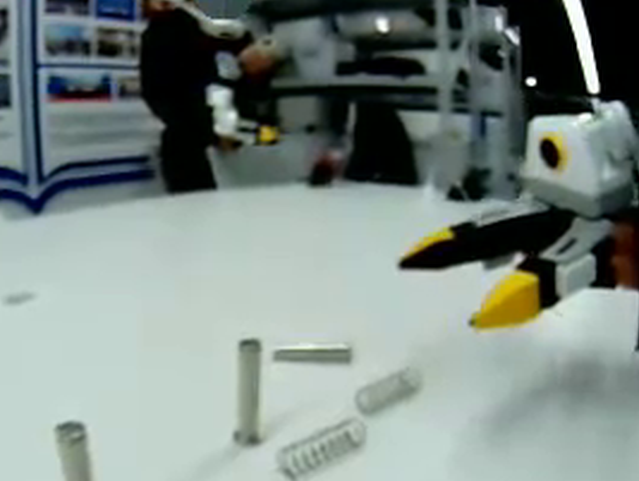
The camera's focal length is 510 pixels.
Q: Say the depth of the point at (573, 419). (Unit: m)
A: I'd estimate 0.302 m.
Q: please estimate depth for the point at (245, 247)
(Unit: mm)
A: Estimated at 726 mm.
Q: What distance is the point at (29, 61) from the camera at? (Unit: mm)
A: The camera is 1992 mm from the point at (29, 61).
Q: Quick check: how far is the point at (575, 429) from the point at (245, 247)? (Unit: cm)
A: roughly 53.1 cm
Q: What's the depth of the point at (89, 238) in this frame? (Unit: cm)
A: Roughly 77.3 cm.
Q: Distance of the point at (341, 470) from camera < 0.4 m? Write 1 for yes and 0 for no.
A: 1
